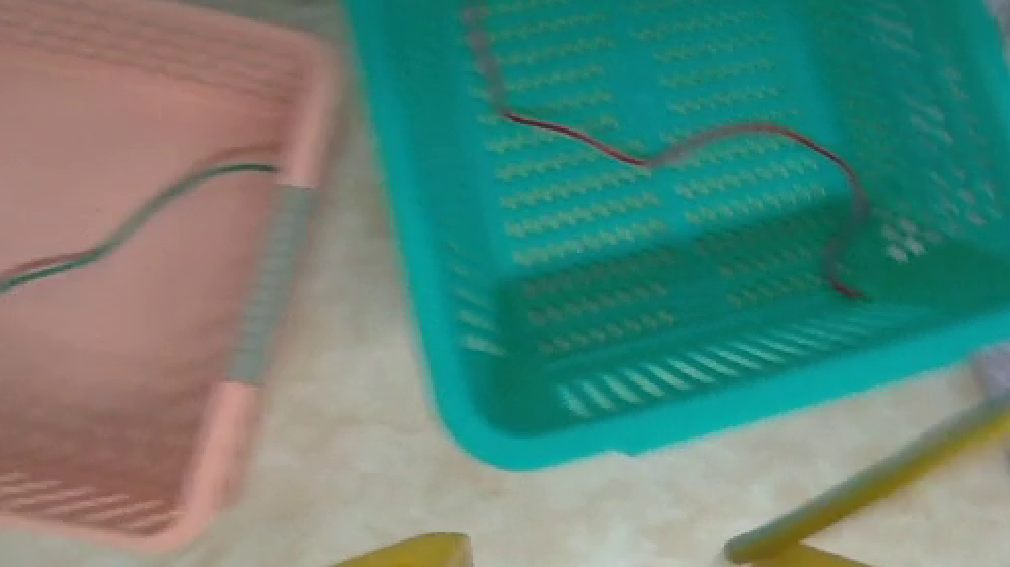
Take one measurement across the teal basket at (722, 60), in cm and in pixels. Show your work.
Physical size ≈ 25.7 cm
Edges: (377, 142), (979, 0)
Size in the image = √((979 - 377)² + (142 - 0)²) = 619 px
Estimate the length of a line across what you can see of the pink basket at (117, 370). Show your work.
Physical size ≈ 21.0 cm
Edges: (49, 530), (157, 0)
Size in the image = √((157 - 49)² + (530 - 0)²) = 541 px
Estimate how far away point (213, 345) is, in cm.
37.7
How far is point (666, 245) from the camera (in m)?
0.411
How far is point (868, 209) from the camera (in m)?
0.415
